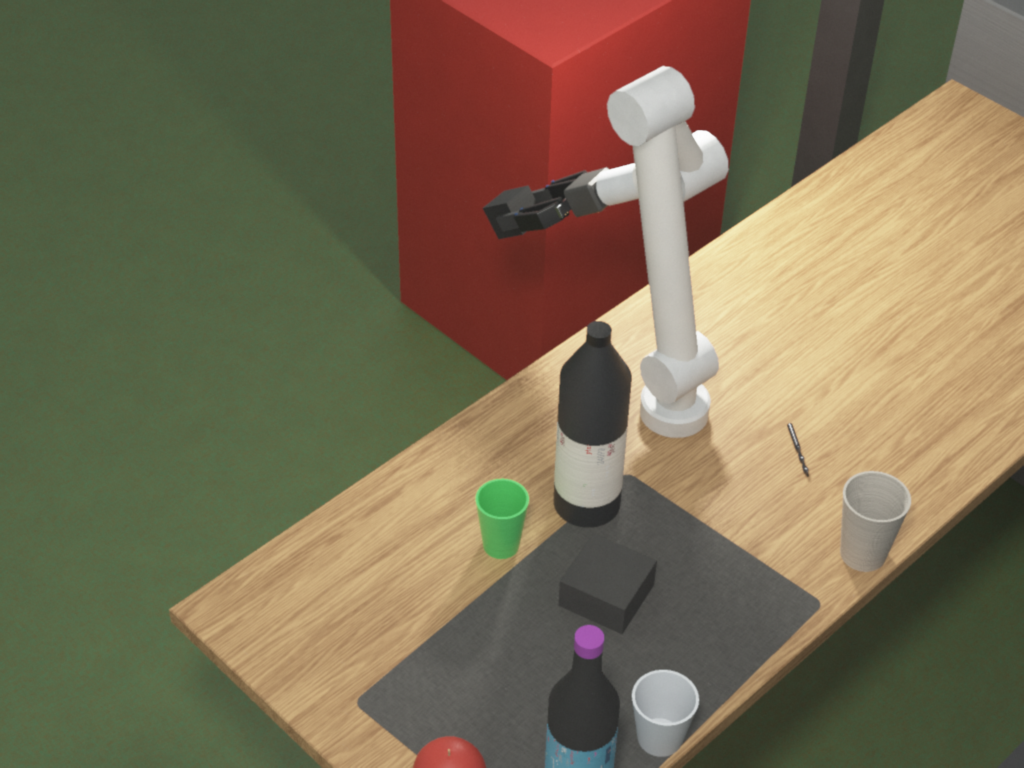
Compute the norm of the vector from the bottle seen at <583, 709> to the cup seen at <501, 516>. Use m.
0.46
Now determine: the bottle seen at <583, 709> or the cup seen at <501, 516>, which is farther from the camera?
cup
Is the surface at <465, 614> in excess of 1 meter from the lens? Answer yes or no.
yes
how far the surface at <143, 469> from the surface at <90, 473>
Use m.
0.10
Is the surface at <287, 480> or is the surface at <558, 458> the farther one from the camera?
surface at <287, 480>
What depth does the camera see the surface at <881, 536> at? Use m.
2.23
